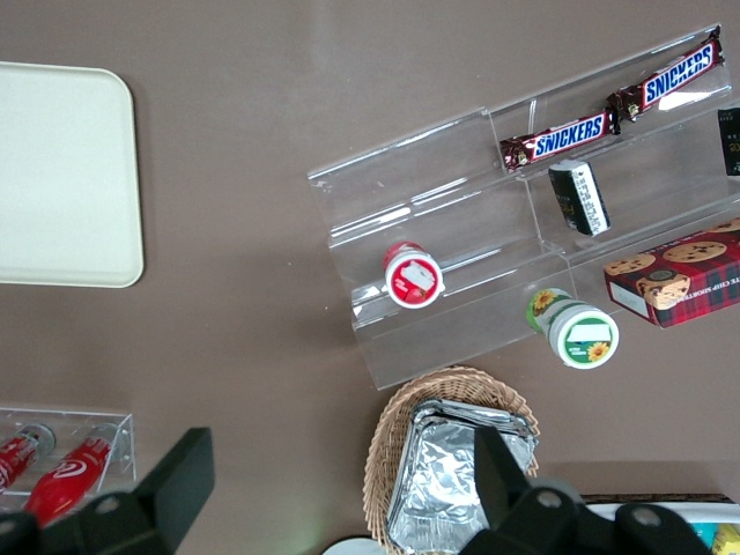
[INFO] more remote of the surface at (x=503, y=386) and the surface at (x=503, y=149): surface at (x=503, y=386)
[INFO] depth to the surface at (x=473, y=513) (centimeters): 58.1
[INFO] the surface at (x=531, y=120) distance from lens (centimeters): 55.4
